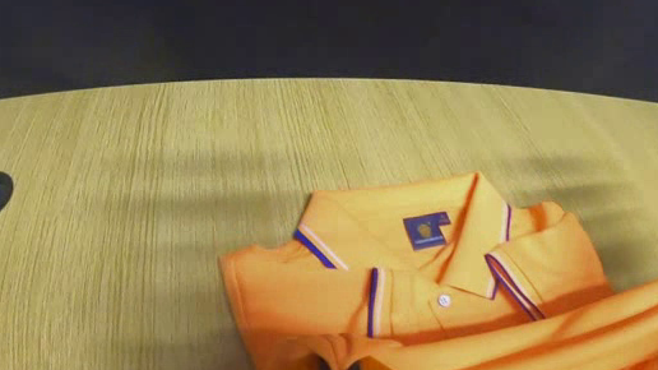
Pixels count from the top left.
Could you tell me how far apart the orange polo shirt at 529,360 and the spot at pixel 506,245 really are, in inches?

4.9

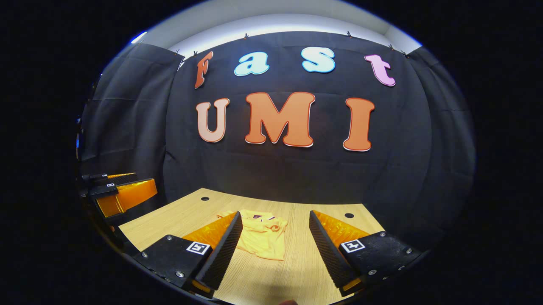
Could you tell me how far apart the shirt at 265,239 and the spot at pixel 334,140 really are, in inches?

22.3

